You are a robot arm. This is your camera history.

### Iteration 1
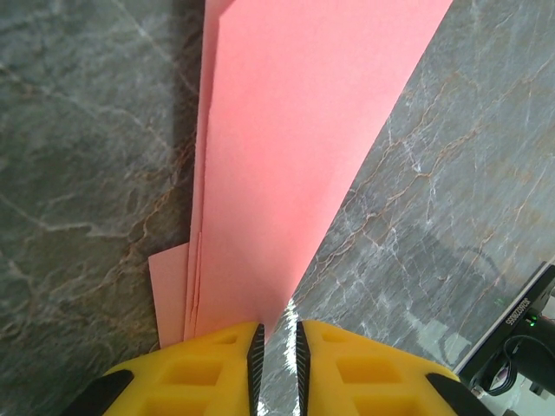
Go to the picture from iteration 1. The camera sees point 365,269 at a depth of 0.118 metres.

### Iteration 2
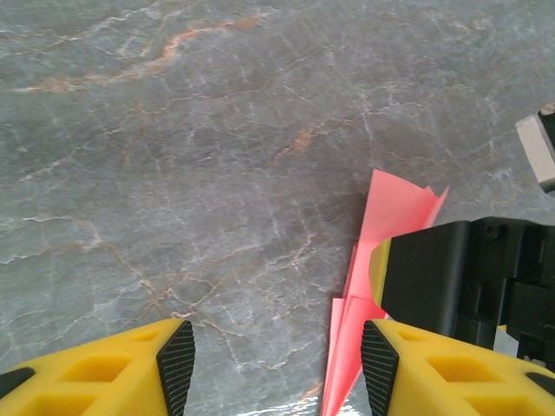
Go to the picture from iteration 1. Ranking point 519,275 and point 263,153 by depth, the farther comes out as point 519,275.

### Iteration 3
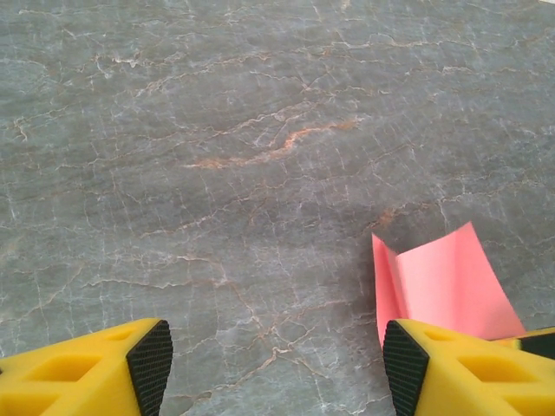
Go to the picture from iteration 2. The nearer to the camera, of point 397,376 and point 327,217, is point 397,376.
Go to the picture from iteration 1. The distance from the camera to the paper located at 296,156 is 0.075 metres.
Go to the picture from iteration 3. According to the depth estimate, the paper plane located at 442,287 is 0.284 metres from the camera.
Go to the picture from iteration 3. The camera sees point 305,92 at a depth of 0.342 metres.
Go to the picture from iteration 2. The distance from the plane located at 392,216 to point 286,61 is 0.148 metres.
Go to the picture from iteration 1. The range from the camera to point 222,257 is 0.074 metres.
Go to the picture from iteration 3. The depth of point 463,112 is 0.374 metres.
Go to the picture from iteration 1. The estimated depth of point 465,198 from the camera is 0.151 metres.
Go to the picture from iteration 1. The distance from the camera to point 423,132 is 0.108 metres.
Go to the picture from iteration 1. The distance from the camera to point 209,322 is 0.079 metres.
